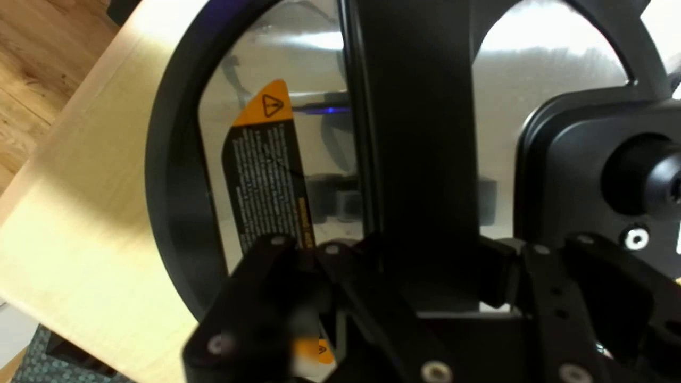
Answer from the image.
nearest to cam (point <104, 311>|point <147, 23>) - Point <147, 23>
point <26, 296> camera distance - 476 millimetres
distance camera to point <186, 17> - 403 millimetres
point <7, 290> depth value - 473 millimetres
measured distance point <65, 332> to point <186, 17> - 413 millimetres
